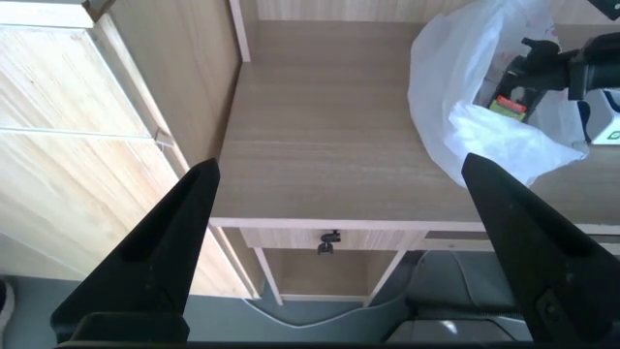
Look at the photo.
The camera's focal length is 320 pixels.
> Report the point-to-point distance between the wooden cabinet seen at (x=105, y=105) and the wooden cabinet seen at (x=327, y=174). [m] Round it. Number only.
0.28
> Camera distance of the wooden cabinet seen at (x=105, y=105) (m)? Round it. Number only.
0.32
